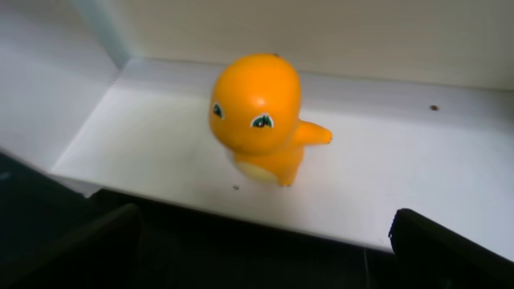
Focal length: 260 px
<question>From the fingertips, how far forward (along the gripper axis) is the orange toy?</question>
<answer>3 in</answer>
